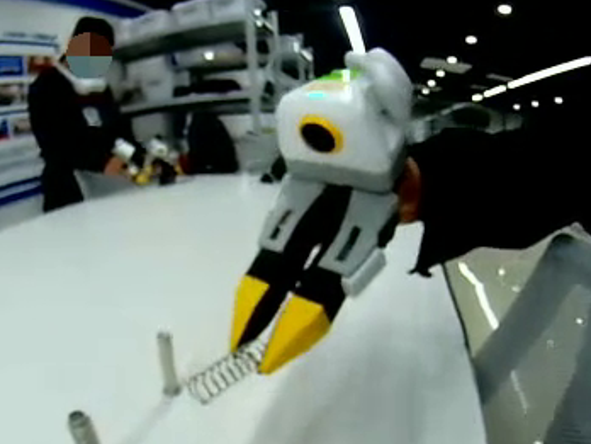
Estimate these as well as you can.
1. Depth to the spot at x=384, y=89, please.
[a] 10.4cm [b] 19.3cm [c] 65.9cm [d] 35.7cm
b
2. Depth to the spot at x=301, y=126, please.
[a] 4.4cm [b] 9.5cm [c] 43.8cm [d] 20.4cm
d
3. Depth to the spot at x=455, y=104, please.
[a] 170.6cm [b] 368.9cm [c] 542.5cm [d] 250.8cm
c
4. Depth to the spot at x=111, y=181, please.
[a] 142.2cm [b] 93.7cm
a
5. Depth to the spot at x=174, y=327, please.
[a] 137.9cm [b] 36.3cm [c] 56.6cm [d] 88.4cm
b
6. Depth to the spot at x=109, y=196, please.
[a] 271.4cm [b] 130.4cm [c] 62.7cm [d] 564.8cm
b
